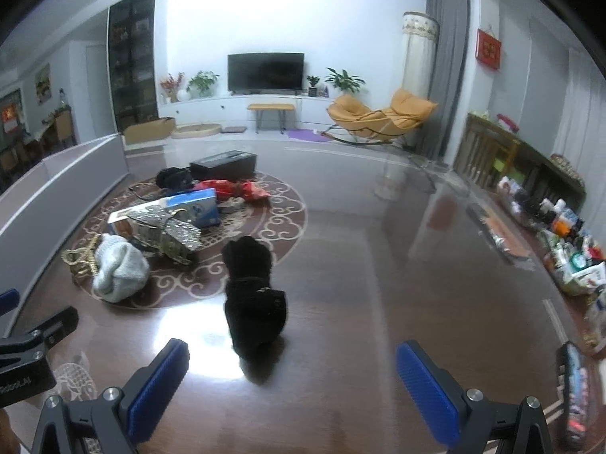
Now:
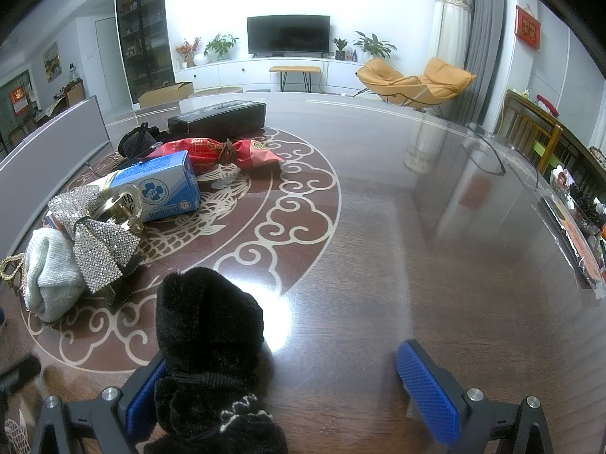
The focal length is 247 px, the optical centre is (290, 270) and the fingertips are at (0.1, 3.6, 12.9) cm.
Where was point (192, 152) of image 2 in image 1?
[217, 189]
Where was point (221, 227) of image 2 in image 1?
[238, 232]
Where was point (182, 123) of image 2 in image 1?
[204, 168]
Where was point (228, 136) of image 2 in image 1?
[232, 178]
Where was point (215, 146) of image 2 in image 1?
[231, 186]
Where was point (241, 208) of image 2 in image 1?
[248, 223]
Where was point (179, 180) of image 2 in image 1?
[210, 206]
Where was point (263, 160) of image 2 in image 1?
[260, 196]
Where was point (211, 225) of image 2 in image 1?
[232, 231]
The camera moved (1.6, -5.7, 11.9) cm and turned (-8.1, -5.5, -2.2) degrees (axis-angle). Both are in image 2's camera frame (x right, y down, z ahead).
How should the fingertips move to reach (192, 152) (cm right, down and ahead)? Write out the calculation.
In image 1: (217, 189)
Lens distortion: too large to triangulate
Depth: about 16.3 cm
Right of the camera: about -7.5 cm
Down from the camera: about -9.0 cm
Offset = (right, down, depth) - fingertips = (-7.5, -9.0, 16.3) - (0.1, 3.6, 12.9) = (-7.6, -12.6, 3.4) cm
Between the fingers? no
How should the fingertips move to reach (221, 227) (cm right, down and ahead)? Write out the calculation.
In image 1: (238, 232)
Lens distortion: small
With the camera's turn undone = (238, 232) rotated by (8.1, 5.5, 2.2) degrees = (263, 195)
Disparity in x = 263 - 221 = 42 px
Pixels from centre = 263 - 290 = -27 px
Depth = (focal length * move right - pixels from centre * move ahead) / disparity = (247 * 1.6 - (-27) * 11.9) / 42 = (395.2 - (-321.3)) / 42 = 716.5 / 42 = 17.1 cm
Right of the camera: about -5.0 cm
Down from the camera: about -3.1 cm
Offset = (right, down, depth) - fingertips = (-5.0, -3.1, 17.1) - (0.1, 3.6, 12.9) = (-5.1, -6.7, 4.2) cm
Between the fingers? no
